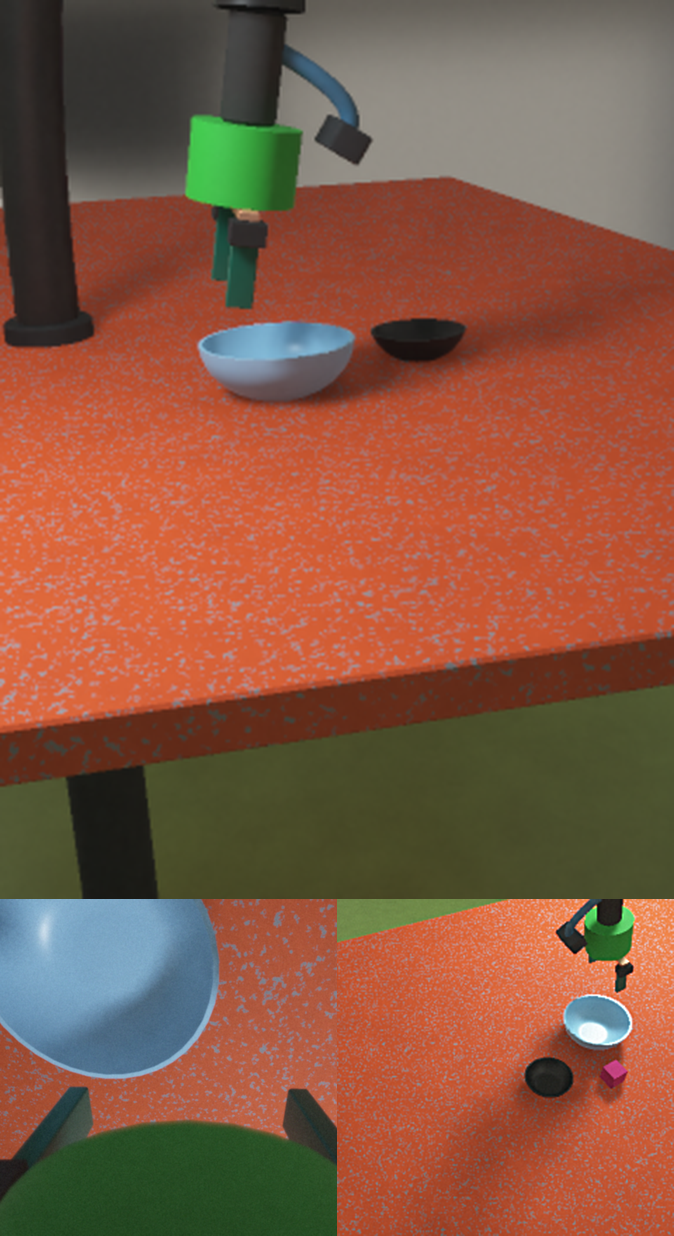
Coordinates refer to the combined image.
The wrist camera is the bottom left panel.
Query: Point column 277, row 921 or the bowl at column 95, row 977: which one is nearer the camera?
Result: point column 277, row 921
Query: Point column 55, row 1076 or point column 133, row 1025: which one is nearer the camera?
Result: point column 133, row 1025
Query: Point column 268, row 1050 or point column 272, row 1121: which one is nearer the camera?
Result: point column 268, row 1050
